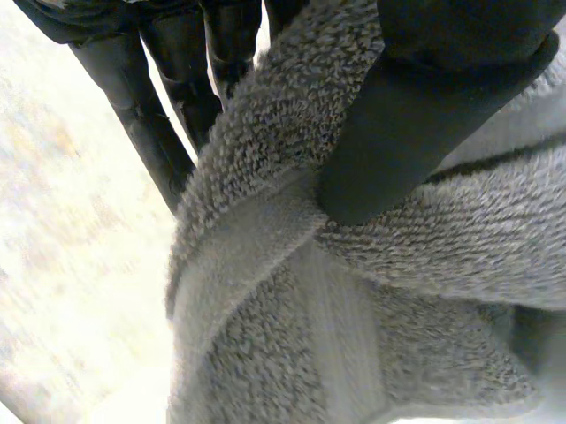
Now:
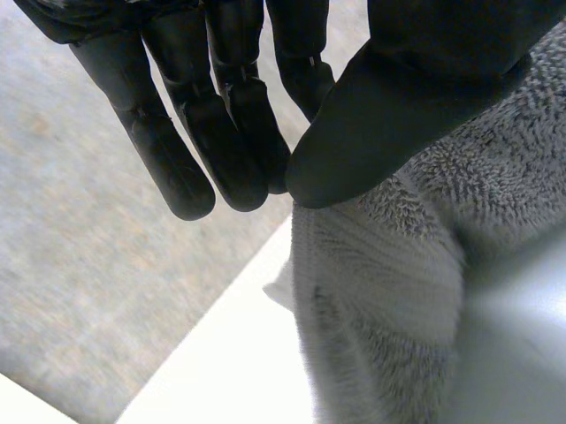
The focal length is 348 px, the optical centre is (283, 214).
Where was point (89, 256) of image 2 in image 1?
[80, 268]
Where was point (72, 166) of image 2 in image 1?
[84, 181]
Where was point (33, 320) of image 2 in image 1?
[10, 320]
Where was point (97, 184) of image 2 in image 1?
[104, 202]
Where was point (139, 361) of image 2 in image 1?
[102, 377]
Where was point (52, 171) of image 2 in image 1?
[65, 183]
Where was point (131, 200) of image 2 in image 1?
[132, 223]
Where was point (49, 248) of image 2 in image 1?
[44, 254]
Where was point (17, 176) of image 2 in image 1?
[30, 180]
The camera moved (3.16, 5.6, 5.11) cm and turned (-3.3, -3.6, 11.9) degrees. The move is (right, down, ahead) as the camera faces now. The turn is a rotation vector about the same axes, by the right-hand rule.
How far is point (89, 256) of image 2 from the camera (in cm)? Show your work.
In image 1: (80, 268)
Lens distortion: small
Corrected for the turn = (80, 268) rotated by (3.3, 3.6, -11.9) degrees = (123, 283)
Disparity in x = 123 - 89 = 34 px
Pixels from centre = 123 - 283 = -160 px
Depth = (focal length * move right - pixels from centre * move ahead) / disparity = (348 * 3.16 - (-160) * 5.11) / 34 = (1099.68 - (-817.6)) / 34 = 1917.28 / 34 = 56.4 cm
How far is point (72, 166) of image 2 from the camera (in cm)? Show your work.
In image 1: (84, 181)
Lens distortion: small
Corrected for the turn = (84, 181) rotated by (3.3, 3.6, -11.9) degrees = (107, 201)
Disparity in x = 107 - 72 = 35 px
Pixels from centre = 107 - 283 = -176 px
Depth = (focal length * move right - pixels from centre * move ahead) / disparity = (348 * 3.16 - (-176) * 5.11) / 35 = (1099.68 - (-899.36)) / 35 = 1999.04 / 35 = 57.1 cm
